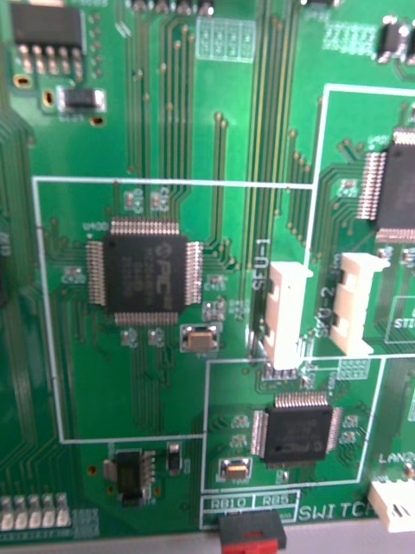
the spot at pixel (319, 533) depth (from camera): 0.059 m
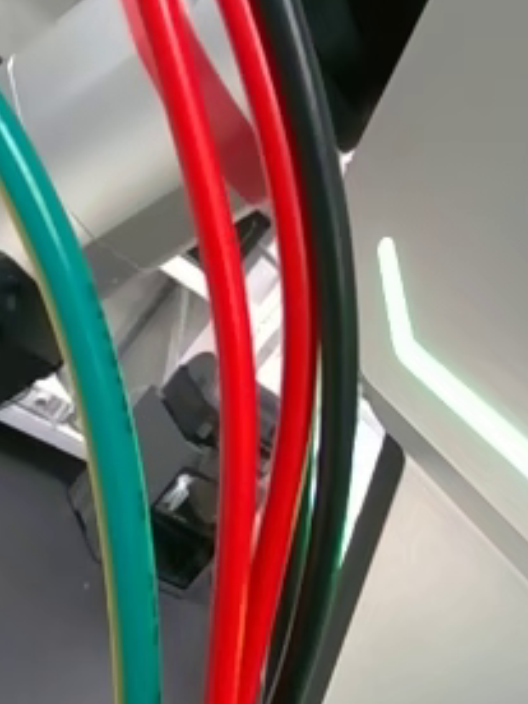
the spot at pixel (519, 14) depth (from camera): 0.159 m
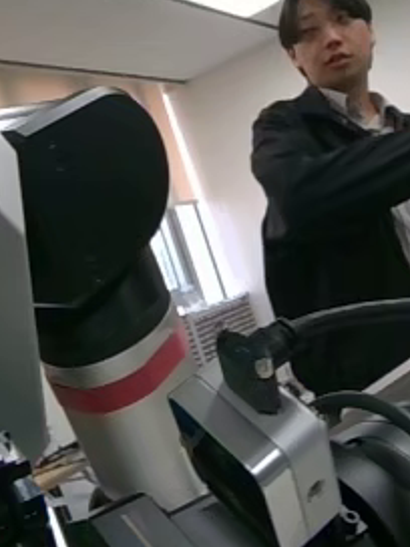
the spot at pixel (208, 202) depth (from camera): 6.280 m
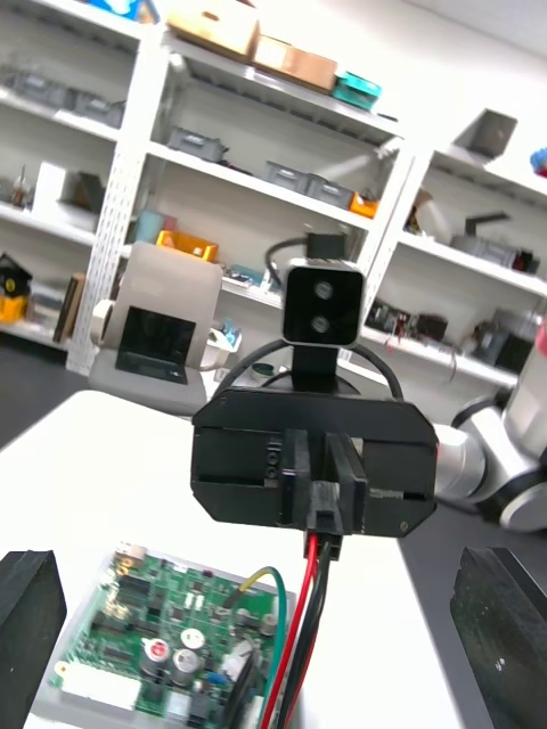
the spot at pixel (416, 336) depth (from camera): 2.768 m
